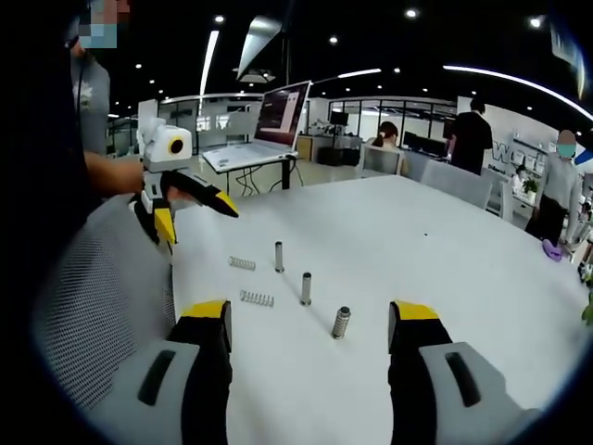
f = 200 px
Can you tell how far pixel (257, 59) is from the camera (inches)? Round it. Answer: 19
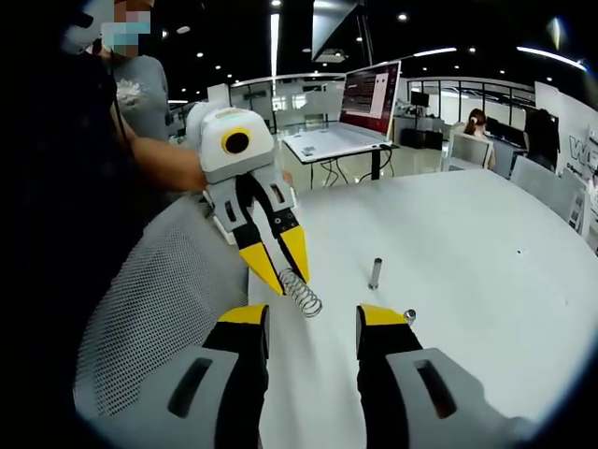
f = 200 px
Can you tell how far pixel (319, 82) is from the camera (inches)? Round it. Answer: 185
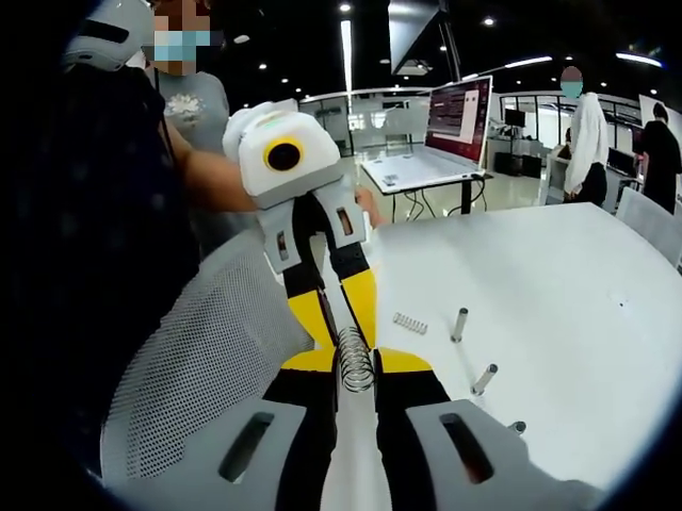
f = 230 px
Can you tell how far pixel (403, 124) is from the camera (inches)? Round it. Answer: 190
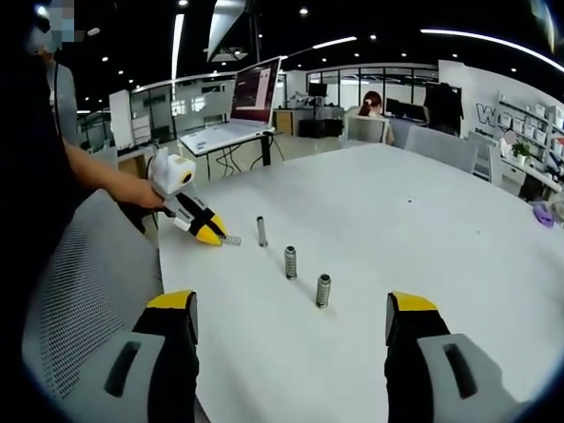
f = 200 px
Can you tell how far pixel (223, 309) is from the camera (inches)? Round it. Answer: 10
